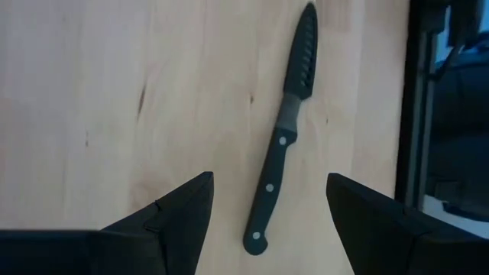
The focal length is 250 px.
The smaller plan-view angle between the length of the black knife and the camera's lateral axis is 76°.
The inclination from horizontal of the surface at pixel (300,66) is 7°.
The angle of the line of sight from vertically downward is 8°.
